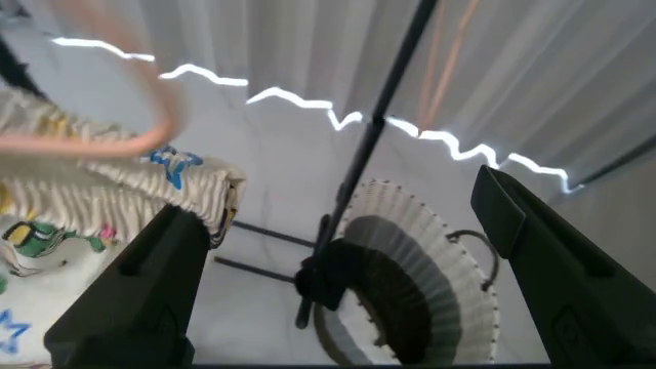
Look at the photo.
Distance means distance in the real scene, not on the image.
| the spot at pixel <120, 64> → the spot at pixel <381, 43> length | 116 cm. |
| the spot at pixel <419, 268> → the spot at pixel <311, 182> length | 56 cm. |
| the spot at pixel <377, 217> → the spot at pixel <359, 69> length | 65 cm. |
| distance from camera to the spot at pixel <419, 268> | 98 cm. |
